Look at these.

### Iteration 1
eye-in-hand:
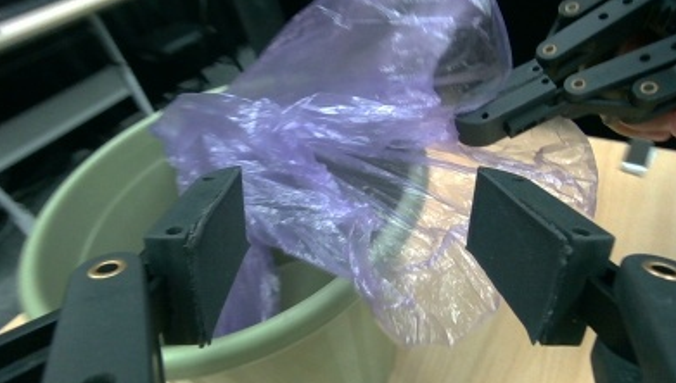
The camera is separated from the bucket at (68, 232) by 21 centimeters.
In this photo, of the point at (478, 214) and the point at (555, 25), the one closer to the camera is the point at (478, 214).

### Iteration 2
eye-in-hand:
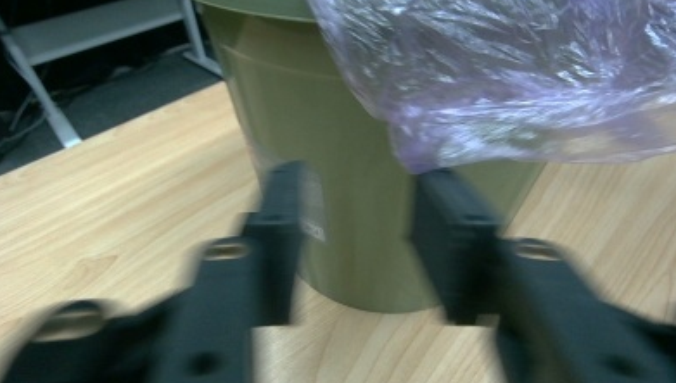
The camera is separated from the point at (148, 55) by 198 centimeters.
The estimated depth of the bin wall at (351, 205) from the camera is 18 centimeters.
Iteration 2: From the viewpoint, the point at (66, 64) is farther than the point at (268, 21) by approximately 161 centimeters.
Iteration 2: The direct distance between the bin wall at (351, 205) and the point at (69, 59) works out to 209 centimeters.
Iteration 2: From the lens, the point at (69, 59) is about 171 centimeters away.
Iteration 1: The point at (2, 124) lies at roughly 151 centimeters from the camera.
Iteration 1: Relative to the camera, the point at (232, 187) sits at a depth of 9 centimeters.
